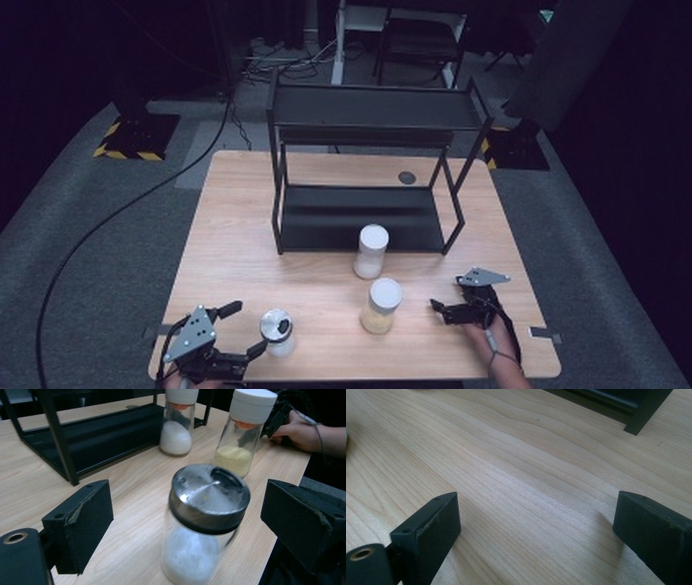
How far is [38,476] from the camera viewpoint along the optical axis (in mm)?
318

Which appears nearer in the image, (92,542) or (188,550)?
(92,542)

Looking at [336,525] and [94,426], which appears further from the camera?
[94,426]

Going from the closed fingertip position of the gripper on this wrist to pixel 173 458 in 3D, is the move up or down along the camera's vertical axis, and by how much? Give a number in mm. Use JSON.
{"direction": "up", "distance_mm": 72}

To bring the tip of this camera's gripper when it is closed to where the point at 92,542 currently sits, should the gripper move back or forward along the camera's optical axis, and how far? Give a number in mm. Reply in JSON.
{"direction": "back", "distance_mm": 32}

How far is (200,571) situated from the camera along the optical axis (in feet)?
0.550

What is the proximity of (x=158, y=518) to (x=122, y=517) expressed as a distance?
5.4cm

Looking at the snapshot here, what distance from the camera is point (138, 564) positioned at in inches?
8.40

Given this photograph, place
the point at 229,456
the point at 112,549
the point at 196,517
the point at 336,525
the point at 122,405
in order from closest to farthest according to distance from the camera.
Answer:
1. the point at 336,525
2. the point at 196,517
3. the point at 112,549
4. the point at 229,456
5. the point at 122,405

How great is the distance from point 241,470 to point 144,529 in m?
0.228

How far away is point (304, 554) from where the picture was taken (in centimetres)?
7.4

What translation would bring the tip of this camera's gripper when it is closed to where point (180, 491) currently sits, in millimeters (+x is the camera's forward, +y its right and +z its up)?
(26, -4, 3)

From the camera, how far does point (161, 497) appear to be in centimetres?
30.9

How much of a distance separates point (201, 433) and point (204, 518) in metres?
0.468

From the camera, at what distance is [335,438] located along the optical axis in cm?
45.4

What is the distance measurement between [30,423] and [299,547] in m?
0.632

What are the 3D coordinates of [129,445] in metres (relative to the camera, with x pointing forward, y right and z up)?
(0.404, -0.098, 0.094)

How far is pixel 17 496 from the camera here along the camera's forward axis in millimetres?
276

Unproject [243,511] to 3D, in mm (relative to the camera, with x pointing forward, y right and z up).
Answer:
(133, 53, -18)

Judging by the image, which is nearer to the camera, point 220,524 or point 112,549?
point 220,524

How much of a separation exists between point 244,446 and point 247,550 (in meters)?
0.192

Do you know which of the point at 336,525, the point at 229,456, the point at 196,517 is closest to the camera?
the point at 336,525

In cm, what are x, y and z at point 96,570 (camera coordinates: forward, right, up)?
(20.2, -8.7, -9.6)

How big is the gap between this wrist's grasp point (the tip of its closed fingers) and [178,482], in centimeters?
3.6

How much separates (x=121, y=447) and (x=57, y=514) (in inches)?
13.83

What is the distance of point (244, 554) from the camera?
236 millimetres

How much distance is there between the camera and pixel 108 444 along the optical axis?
395 mm
